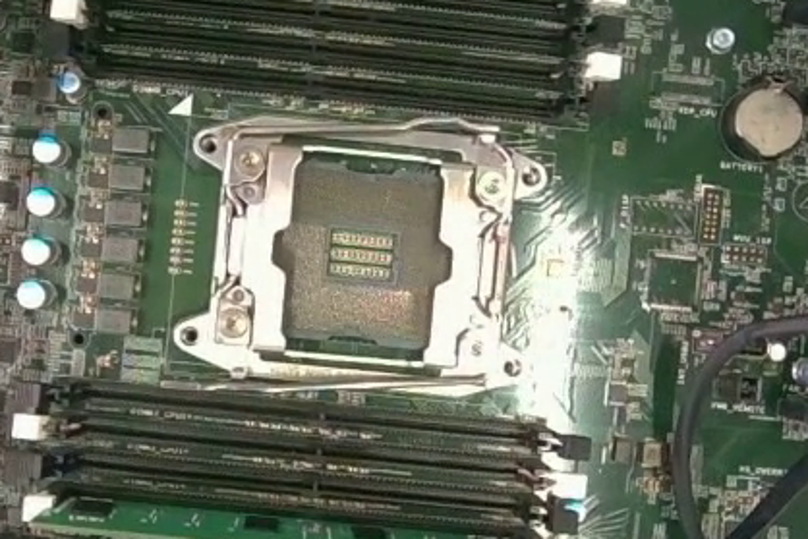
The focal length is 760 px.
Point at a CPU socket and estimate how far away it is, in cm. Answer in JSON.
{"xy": [360, 271], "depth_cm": 22.1}
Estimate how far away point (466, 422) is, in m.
0.222
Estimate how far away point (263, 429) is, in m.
0.223
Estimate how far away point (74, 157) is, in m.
0.223
